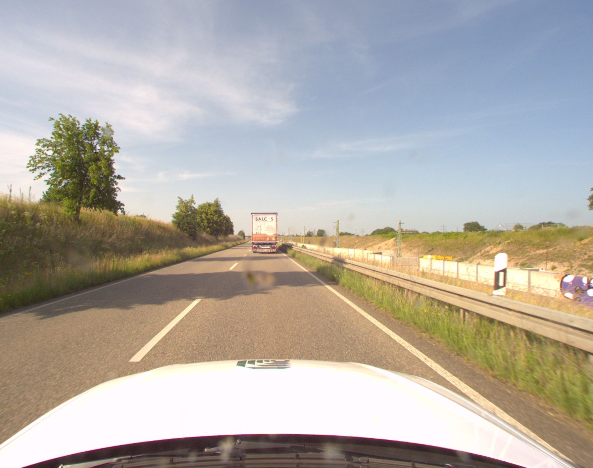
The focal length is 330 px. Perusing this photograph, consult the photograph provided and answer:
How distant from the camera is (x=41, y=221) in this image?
15.0 meters

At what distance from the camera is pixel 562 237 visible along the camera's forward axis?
53037 millimetres

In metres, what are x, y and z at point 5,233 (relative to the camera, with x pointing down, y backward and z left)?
(-0.05, -12.10, 12.07)

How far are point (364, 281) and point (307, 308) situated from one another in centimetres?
260

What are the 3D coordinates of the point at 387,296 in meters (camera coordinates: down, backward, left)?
(1.31, -7.15, -1.85)

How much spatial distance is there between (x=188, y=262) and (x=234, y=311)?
51.4ft

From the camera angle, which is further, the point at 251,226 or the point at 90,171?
the point at 251,226

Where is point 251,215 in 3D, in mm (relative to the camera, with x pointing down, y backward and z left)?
(-1760, -30714, 4507)

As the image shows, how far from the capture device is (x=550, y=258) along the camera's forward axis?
49.3 metres

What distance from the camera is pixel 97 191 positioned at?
18.4m

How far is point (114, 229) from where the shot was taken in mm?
23460

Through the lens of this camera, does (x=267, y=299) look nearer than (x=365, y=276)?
Yes

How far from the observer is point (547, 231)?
56791 millimetres

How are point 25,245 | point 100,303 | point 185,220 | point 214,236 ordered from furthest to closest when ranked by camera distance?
point 214,236 > point 185,220 > point 25,245 > point 100,303

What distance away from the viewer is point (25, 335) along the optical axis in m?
4.80

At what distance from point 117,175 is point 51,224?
5118mm

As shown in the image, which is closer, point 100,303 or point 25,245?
point 100,303

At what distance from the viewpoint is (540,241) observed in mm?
55606

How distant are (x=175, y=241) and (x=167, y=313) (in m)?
32.3

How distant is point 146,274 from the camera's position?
13.6m

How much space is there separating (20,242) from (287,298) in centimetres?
1222

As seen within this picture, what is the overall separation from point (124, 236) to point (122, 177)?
453 centimetres

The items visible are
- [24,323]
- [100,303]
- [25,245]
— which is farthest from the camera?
[25,245]
